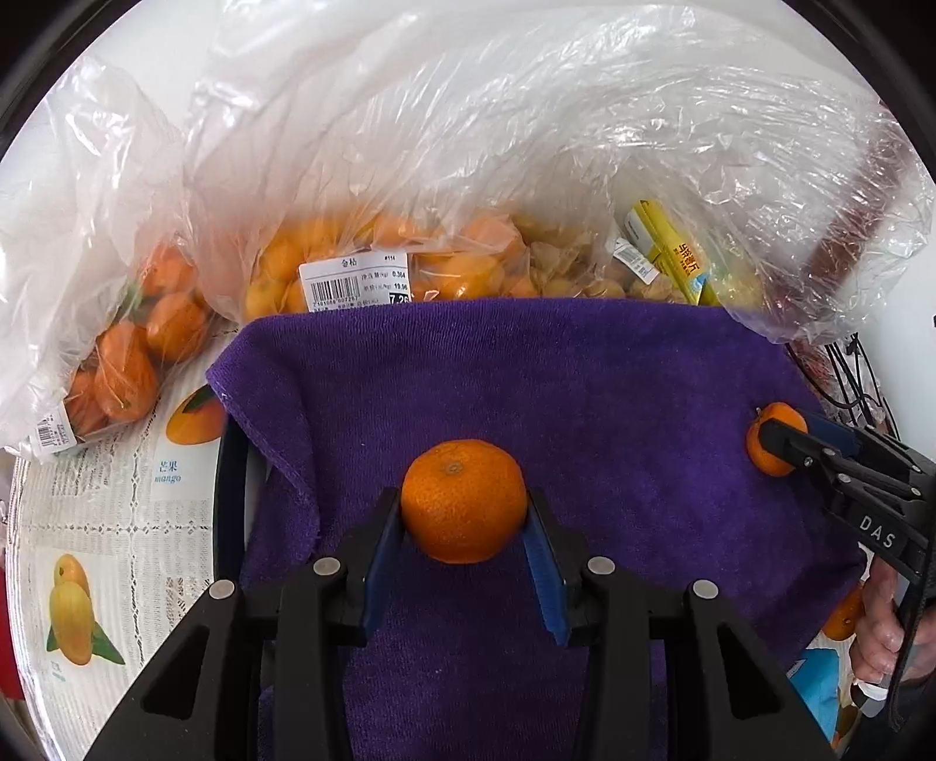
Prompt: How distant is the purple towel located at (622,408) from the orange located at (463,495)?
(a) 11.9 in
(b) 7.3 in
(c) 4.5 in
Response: c

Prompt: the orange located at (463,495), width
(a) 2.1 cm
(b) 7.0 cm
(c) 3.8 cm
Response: c

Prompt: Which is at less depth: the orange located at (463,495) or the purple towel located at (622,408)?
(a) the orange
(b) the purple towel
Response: a

